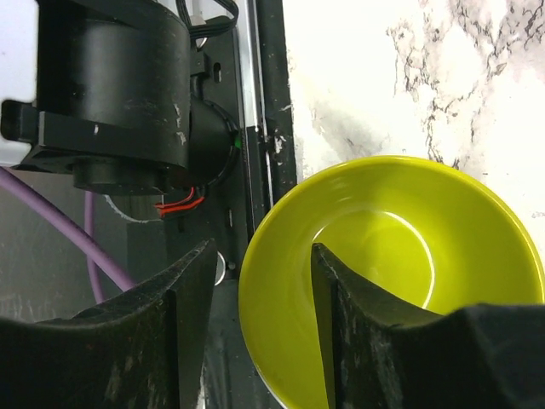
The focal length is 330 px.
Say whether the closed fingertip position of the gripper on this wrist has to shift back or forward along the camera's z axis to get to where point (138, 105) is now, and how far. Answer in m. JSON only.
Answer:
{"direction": "back", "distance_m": 0.023}

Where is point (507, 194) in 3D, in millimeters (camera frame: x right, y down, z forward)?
(139, -7, 198)

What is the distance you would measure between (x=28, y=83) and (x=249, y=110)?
0.162 meters

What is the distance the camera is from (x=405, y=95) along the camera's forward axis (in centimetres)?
21.7

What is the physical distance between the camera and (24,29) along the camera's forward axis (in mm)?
103

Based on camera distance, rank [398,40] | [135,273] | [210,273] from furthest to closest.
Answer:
[135,273]
[398,40]
[210,273]

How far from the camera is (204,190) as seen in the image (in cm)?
25.1

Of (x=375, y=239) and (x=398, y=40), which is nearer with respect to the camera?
(x=375, y=239)

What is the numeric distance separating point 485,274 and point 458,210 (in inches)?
1.14

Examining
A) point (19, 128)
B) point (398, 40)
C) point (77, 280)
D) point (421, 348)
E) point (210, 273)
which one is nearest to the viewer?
point (421, 348)

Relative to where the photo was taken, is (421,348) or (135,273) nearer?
(421,348)

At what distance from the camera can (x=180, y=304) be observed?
95 mm

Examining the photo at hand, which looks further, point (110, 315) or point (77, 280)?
point (77, 280)

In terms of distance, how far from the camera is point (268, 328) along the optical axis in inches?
5.97

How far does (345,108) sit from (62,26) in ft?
0.552

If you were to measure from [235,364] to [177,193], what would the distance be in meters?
0.136

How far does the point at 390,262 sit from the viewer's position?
0.548 feet

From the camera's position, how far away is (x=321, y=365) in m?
0.159

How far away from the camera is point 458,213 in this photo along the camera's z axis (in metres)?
0.141

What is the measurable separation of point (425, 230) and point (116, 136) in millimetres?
141

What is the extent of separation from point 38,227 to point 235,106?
0.226 metres

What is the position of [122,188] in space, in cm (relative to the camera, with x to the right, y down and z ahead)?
(-6.9, -0.8, 15.0)

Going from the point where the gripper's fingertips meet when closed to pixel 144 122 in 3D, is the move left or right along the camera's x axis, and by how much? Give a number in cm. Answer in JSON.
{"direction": "left", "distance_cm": 4.5}

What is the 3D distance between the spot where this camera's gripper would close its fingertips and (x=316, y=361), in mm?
61

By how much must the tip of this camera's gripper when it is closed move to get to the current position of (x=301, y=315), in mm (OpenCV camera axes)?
(20, 36, 22)

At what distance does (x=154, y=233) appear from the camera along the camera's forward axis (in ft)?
0.888

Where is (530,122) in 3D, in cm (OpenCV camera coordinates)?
(15.1, -5.0, 19.5)
